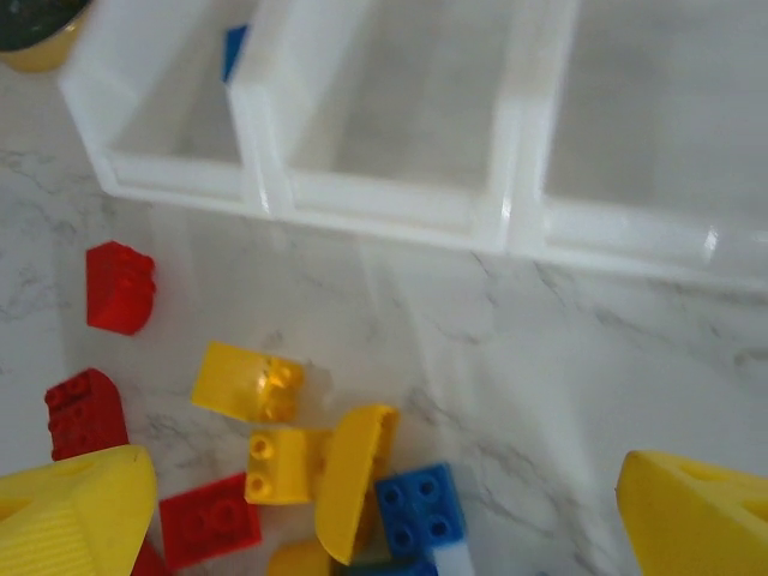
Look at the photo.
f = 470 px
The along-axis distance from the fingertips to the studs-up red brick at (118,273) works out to 17.5 cm.
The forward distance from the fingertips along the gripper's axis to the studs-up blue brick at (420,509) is 7.1 cm.
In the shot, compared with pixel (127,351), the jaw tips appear lower.
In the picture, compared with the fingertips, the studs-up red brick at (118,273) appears higher.
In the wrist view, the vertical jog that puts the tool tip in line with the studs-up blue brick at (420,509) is 9.3 cm down.
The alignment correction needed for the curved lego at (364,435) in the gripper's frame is 1.0 cm left and 6.7 cm down.
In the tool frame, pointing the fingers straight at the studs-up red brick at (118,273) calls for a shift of 15.3 cm left and 2.9 cm down.
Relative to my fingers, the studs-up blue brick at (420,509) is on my right.
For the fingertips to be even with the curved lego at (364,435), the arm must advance 8.7 cm.
